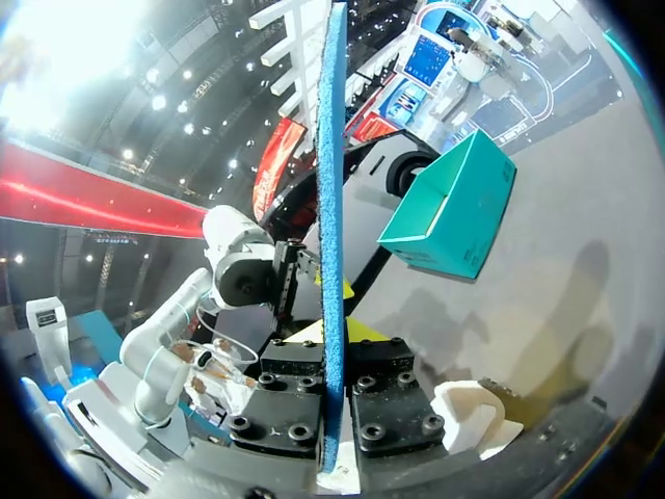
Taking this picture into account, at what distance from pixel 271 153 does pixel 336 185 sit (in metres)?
7.184

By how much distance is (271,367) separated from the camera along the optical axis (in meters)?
0.071

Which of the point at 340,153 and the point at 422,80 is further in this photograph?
the point at 422,80

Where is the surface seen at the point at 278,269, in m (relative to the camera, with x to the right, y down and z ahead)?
(-0.071, 0.036, 0.260)

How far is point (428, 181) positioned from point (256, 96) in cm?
647.3

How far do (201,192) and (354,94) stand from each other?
6.206 meters

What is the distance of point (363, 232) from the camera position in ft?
8.917

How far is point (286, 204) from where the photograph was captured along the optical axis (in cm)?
270.1

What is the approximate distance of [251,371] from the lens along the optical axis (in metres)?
2.311

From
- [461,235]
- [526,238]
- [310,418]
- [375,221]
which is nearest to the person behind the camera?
[310,418]

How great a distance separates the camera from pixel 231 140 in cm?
548.2

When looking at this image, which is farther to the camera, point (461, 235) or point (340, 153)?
point (461, 235)

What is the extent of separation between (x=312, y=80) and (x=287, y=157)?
290.5 cm

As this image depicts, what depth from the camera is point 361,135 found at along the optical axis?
6.758 meters

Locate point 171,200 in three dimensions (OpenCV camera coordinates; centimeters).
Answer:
(-440.0, -105.7, 459.8)

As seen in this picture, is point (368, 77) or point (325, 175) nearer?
point (325, 175)

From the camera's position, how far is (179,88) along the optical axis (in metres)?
3.200

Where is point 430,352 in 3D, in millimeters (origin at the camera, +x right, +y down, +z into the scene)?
(175, 212, 347)

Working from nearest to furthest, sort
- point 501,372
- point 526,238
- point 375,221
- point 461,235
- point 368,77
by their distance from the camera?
point 501,372
point 526,238
point 461,235
point 375,221
point 368,77

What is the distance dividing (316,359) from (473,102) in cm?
644.7

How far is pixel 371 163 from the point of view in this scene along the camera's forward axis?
2717mm

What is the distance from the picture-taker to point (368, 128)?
6.735 metres

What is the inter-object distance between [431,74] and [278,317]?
7531 mm
